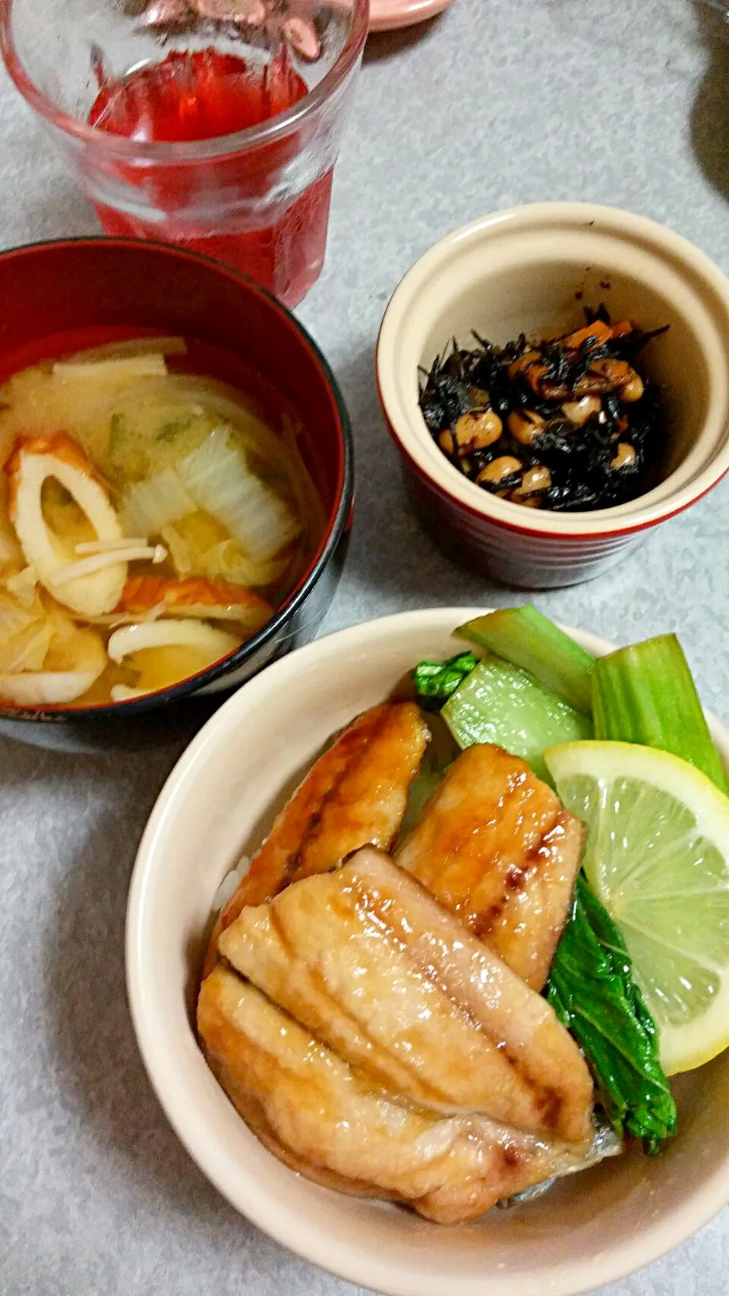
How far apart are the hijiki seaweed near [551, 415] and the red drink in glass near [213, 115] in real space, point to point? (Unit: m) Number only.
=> 0.115
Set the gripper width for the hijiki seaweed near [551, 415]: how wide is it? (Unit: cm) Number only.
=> 5.9
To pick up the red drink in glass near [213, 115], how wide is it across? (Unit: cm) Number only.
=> 6.2
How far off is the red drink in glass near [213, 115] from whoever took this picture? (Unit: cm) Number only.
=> 30.7
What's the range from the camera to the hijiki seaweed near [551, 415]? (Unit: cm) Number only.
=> 29.7
